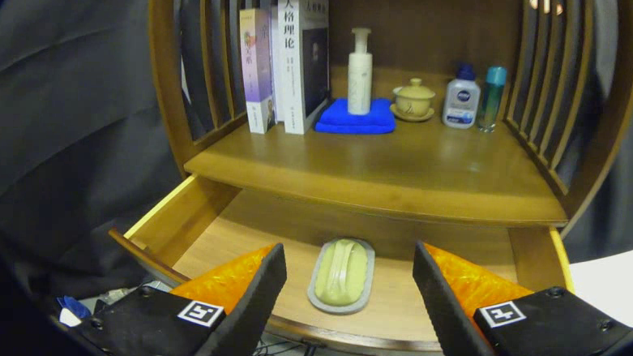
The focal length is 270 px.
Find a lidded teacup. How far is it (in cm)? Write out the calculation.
Position in the image: (413, 99)
Endpoints: (394, 98), (433, 101)
Span in the image = √((433 - 394)² + (101 - 98)²) = 39 px
Actual span ≈ 7.4 cm
Distance from the camera = focal length · actual span / span in the image = 270 · 7.4 / 39 = 51.2 cm
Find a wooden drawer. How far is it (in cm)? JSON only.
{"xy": [188, 218], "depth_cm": 31.4}
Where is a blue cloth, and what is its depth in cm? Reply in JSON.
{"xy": [355, 118], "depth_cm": 44.8}
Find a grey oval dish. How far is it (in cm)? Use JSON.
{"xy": [314, 292], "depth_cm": 26.0}
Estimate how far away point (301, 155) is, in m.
0.380
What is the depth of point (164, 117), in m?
0.299
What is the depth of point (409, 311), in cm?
24.2
